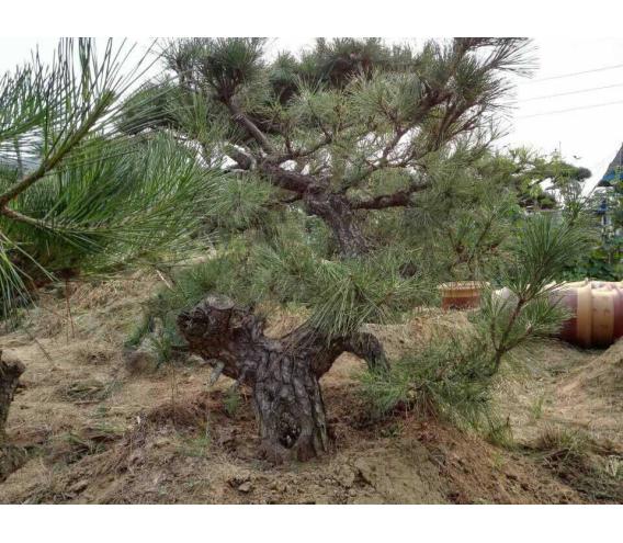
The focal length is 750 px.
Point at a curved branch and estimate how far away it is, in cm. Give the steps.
Position in the image: (391, 199)
Opposite edges: (353, 208), (429, 185)
Size in the image = √((429 - 353)² + (208 - 185)²) = 79 px
Physical size ≈ 42.0 cm
Depth = focal length × physical size / size in the image = 750 × 42.0 / 79 = 398.7 cm
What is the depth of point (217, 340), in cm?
337.1
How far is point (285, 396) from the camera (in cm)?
327.2
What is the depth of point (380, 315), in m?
2.988
